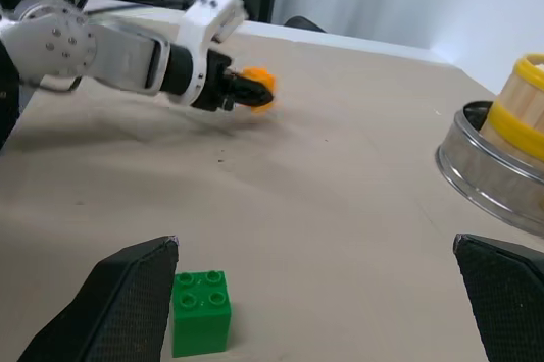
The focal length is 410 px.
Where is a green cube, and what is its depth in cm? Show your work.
Location: (200, 299)
Edge pixels: (200, 272), (202, 353)
Size in pixels = sqrt((202 - 200)**2 + (353 - 272)**2) = 81 px
Real size ~ 4.6 cm
Distance from the camera = focal length * real size / size in pixels = 410 * 4.6 / 81 = 23.3 cm
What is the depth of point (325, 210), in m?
0.367
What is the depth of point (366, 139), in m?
0.507
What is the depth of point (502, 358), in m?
0.080
